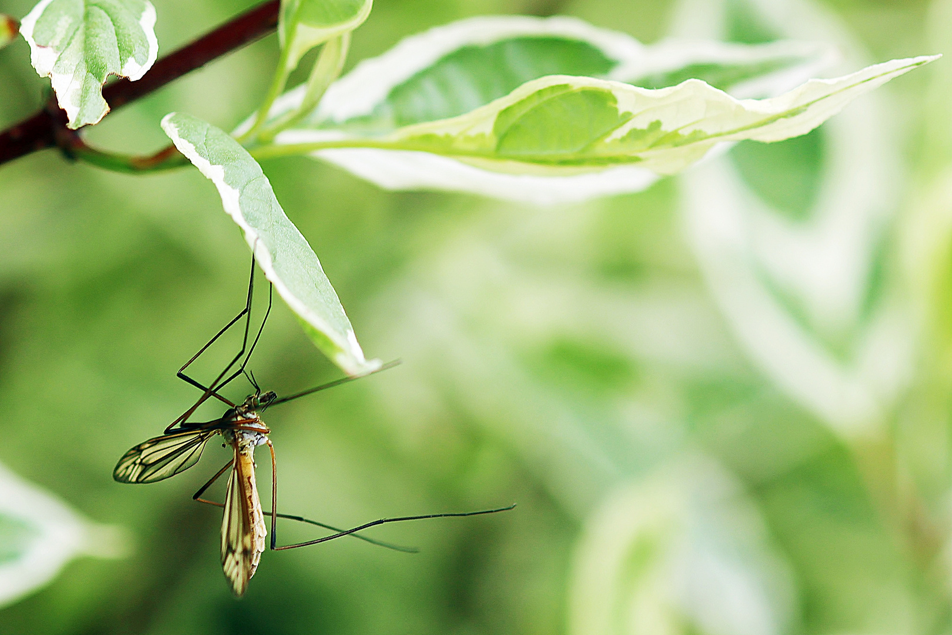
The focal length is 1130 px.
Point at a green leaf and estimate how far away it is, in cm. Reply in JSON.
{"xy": [610, 123], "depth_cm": 9.8}
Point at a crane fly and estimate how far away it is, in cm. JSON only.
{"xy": [241, 463], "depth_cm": 12.5}
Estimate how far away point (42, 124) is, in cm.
10.0
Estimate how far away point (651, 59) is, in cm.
11.8
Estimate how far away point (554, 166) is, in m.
0.10
